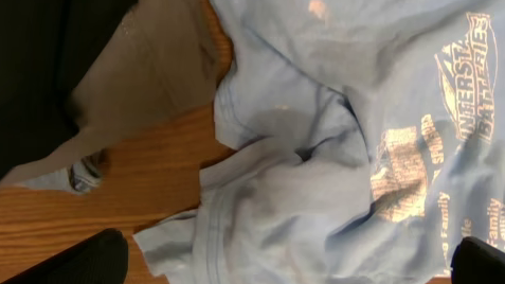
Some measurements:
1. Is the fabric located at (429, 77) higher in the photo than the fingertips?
Yes.
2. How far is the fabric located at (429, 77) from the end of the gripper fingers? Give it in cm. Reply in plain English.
Approximately 23 centimetres.
